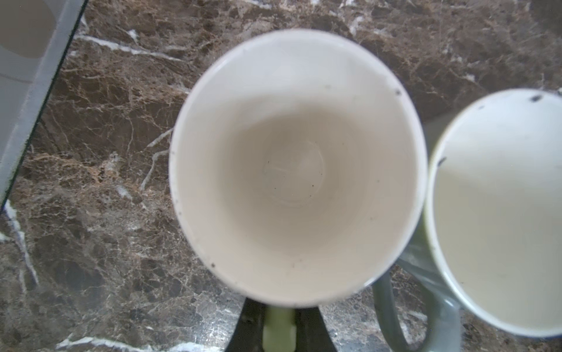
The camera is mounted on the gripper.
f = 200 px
Question: Give me the depth of the point at (337, 340).
a) 162 millimetres b) 82 millimetres
Answer: a)

Question: Give me the depth of the point at (73, 341).
a) 571 millimetres b) 298 millimetres c) 156 millimetres
Answer: c)

Question: Give me the depth of the point at (397, 79).
a) 456 millimetres b) 287 millimetres c) 114 millimetres d) 181 millimetres
Answer: d)

Question: Give me the depth of the point at (508, 155).
a) 94 millimetres b) 45 millimetres
Answer: a)

Question: Give me the depth of the point at (425, 156).
a) 121 millimetres b) 68 millimetres
Answer: b)

Question: Give me the depth of the point at (166, 234).
a) 40 millimetres b) 81 millimetres c) 164 millimetres d) 332 millimetres
Answer: c)

